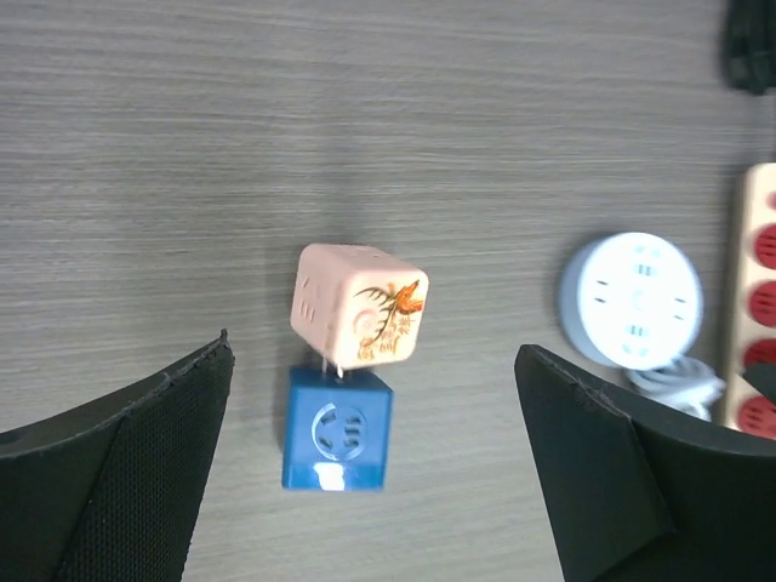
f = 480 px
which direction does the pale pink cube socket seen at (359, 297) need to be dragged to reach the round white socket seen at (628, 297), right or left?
right
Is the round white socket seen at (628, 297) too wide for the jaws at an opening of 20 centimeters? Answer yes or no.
No.
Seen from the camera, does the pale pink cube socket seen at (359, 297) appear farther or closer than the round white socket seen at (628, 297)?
closer
